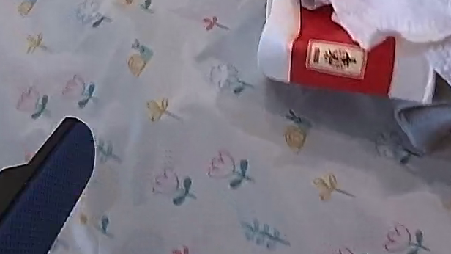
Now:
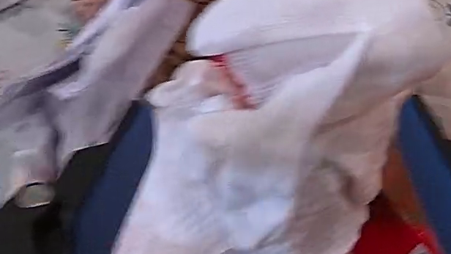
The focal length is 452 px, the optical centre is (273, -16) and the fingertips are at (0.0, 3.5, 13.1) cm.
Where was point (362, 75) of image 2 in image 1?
out of view
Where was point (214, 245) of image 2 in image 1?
[442, 30]
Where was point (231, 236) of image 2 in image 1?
out of view
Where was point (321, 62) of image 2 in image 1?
out of view
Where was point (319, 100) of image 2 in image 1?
out of view
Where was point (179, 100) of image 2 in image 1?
out of view
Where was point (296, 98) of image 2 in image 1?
out of view
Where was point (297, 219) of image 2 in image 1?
out of view
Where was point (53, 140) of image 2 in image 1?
out of view
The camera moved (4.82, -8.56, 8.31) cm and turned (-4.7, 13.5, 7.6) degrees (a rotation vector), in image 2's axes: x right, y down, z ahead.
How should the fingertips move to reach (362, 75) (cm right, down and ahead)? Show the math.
In image 1: out of view, so can't triangulate
Depth: about 12.3 cm
Right of the camera = (x - centre x) * depth / focal length = (362 - 273) * 12.3 / 452 = 2.4 cm
Down from the camera = (y - centre y) * depth / focal length = (75 - (-16)) * 12.3 / 452 = 2.5 cm
Offset = (right, down, depth) - fingertips = (2.4, 2.5, 12.3) - (0.0, 3.5, 13.1) = (2.4, -1.0, -0.8) cm
Between the fingers? maybe
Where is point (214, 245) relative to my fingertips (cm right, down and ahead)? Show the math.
In image 1: (442, 30)
Lens distortion: too large to triangulate
Depth: about 12.6 cm
Right of the camera: about -1.9 cm
Down from the camera: about 8.3 cm
Offset = (right, down, depth) - fingertips = (-1.9, 8.3, 12.6) - (0.0, 3.5, 13.1) = (-1.9, 4.8, -0.5) cm
Between the fingers? no
